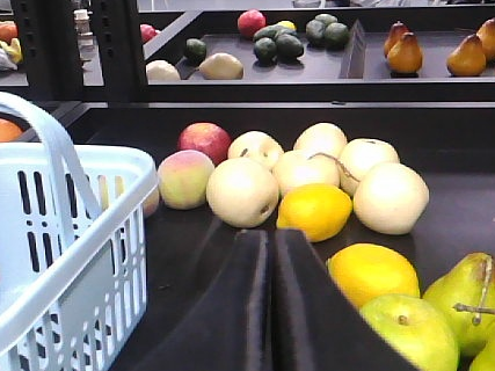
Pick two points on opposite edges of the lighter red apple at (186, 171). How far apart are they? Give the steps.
True span: about 7.7 cm
Edge pixels: (186, 150), (186, 209)
Span in pixels = 209 - 150 = 59 px
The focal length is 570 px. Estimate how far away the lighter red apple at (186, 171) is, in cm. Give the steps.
Distance from the camera = focal length * true span / span in pixels = 570 * 7.7 / 59 = 74.4 cm
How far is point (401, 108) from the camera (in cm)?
86.5
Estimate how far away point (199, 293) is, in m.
0.574
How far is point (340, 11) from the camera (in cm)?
162.8
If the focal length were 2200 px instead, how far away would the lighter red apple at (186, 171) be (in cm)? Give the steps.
Distance from the camera = focal length * true span / span in pixels = 2200 * 7.7 / 59 = 287.1 cm
